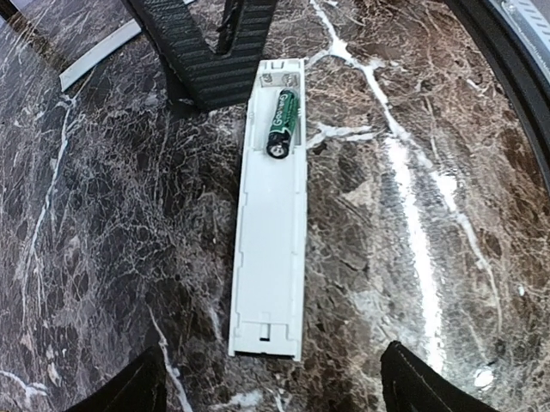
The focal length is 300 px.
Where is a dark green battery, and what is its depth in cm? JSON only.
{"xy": [284, 124], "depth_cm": 12.8}
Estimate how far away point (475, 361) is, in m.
0.108
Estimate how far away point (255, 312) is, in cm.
11.3
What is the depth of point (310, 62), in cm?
17.3
